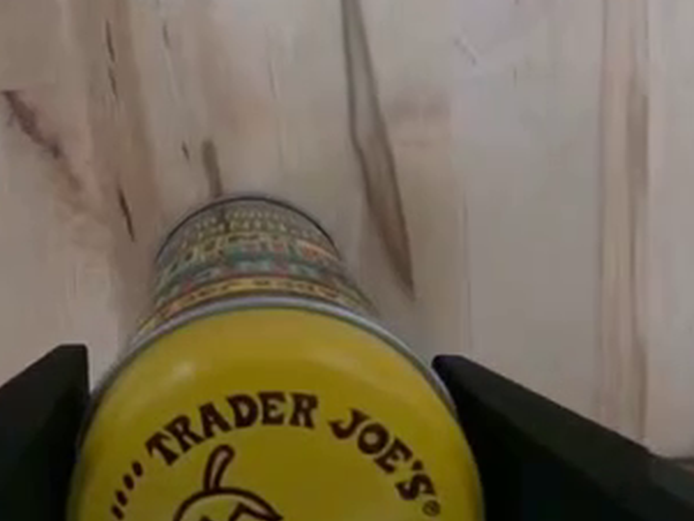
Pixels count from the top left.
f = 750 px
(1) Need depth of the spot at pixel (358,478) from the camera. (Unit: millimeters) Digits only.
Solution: 83
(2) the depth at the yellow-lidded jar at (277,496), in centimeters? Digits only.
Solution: 8.2
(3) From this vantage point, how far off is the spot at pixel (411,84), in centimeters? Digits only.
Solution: 18.4
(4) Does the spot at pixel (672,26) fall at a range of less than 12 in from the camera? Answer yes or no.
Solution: Yes
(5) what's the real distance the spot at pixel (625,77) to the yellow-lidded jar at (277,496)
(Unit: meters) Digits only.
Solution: 0.147
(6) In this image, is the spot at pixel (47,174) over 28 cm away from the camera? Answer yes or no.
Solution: No
